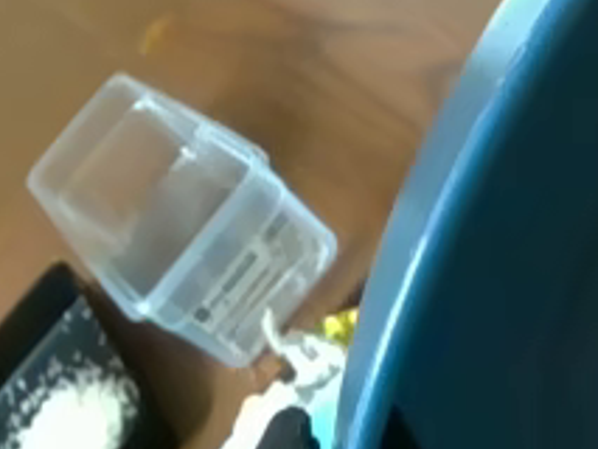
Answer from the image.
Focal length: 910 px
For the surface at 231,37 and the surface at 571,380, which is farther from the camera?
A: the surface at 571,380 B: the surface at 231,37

B

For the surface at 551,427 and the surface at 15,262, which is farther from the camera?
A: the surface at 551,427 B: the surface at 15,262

B

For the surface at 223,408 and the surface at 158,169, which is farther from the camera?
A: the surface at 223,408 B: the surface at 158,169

B

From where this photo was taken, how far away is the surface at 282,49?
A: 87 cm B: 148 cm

A

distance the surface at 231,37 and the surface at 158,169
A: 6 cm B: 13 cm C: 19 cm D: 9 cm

C

